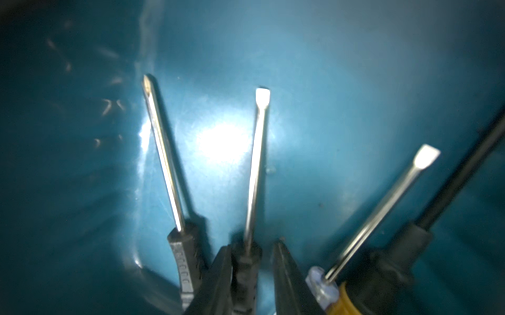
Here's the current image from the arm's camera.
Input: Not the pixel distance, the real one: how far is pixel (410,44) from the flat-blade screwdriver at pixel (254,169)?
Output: 7.8 centimetres
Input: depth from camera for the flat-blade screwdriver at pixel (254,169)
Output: 8.5 centimetres
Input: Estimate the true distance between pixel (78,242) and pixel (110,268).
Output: 2.4 centimetres
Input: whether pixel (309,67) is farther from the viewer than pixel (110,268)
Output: no
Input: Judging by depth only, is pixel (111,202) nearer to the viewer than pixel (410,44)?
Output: no
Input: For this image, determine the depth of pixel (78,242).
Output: 8.5 centimetres
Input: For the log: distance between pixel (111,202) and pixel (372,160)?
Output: 13.0 centimetres
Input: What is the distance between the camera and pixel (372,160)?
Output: 8.0 centimetres
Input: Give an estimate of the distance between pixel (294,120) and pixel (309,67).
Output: 2.2 centimetres
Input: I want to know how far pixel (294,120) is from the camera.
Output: 8.1 centimetres
